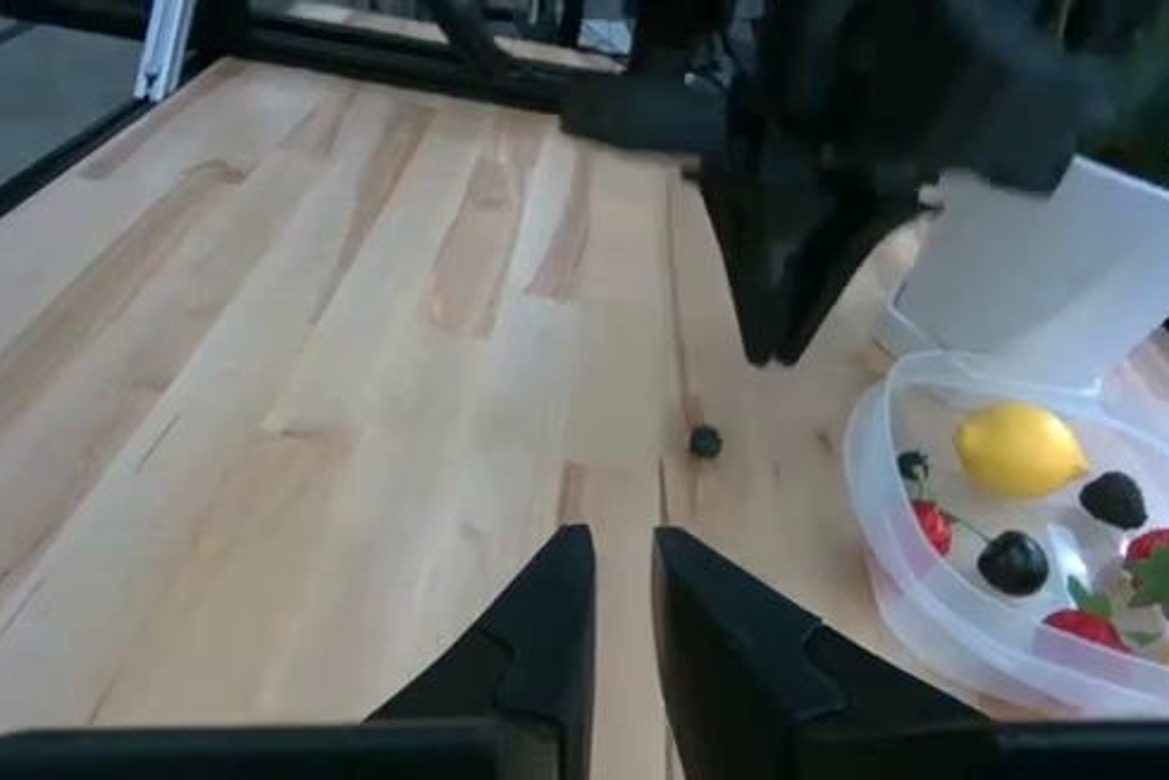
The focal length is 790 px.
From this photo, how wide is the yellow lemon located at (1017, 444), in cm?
4.7cm
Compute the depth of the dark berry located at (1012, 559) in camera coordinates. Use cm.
31.2cm
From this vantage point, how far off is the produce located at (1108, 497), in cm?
35.7cm
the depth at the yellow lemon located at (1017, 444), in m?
0.351m
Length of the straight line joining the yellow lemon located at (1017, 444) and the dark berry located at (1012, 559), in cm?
6.5cm
